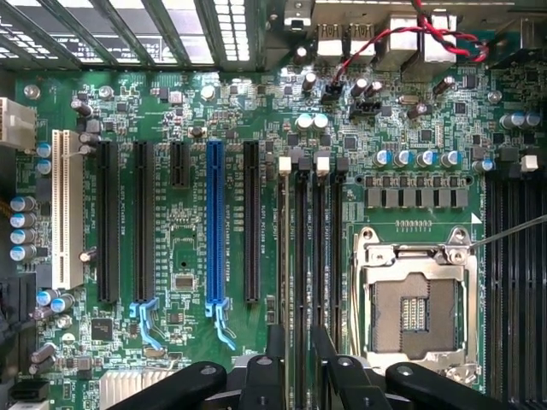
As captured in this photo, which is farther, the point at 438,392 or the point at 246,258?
the point at 246,258

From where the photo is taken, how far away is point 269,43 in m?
0.192

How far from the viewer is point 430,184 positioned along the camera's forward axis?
20.0 cm

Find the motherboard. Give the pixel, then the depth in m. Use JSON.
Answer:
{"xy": [185, 248], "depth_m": 0.196}

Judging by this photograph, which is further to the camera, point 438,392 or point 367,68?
point 367,68

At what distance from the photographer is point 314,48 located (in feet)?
0.633

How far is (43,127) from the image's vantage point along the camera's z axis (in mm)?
193

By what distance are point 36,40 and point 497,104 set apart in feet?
0.836

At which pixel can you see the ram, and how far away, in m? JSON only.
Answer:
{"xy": [285, 255], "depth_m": 0.197}

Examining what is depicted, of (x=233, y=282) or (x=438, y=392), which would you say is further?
(x=233, y=282)

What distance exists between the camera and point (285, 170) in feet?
0.588

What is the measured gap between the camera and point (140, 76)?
19.5cm

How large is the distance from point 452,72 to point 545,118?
0.210 ft

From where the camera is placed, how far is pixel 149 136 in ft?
0.643

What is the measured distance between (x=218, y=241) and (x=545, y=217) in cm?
15.9

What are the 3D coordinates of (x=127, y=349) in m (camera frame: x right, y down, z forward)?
(-0.085, 0.082, 0.195)

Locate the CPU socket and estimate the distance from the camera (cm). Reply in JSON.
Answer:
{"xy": [416, 312], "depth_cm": 19.9}

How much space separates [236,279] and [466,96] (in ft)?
0.580

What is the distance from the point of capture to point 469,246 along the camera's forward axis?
196 mm

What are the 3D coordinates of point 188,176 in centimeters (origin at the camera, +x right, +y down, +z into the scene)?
(-4.8, -1.9, 19.3)
